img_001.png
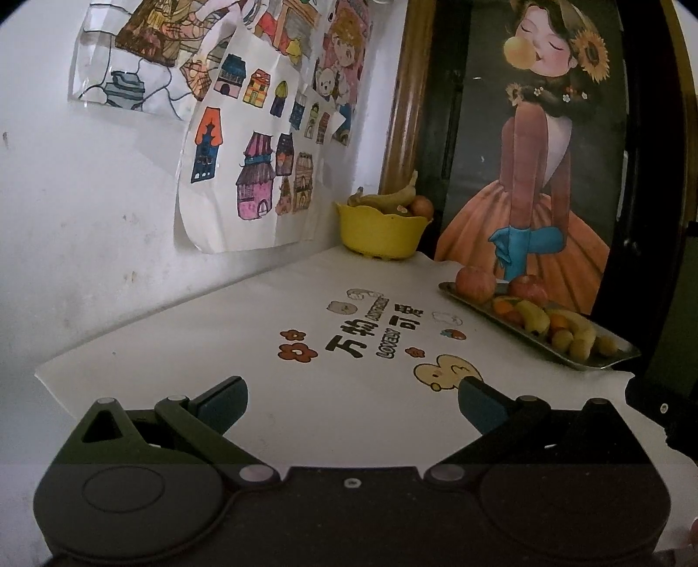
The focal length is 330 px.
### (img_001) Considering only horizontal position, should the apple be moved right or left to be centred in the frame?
Left

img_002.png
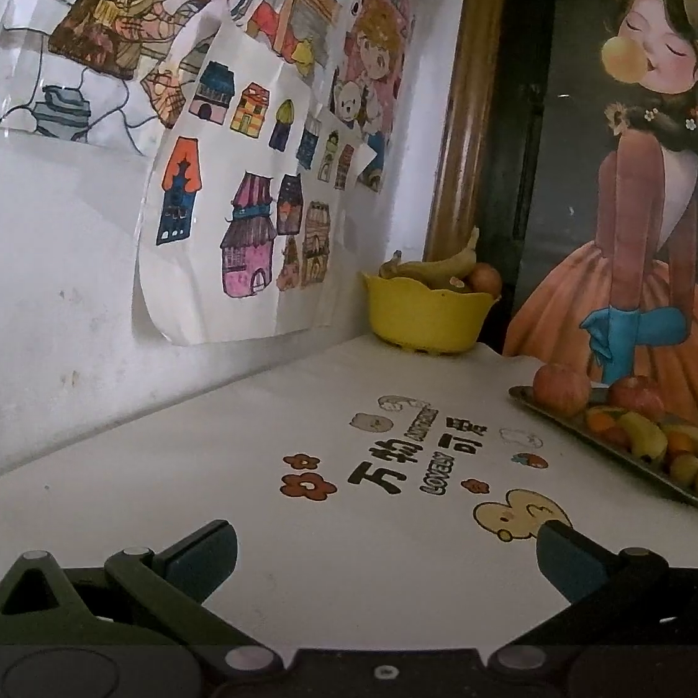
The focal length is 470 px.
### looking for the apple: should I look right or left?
Right

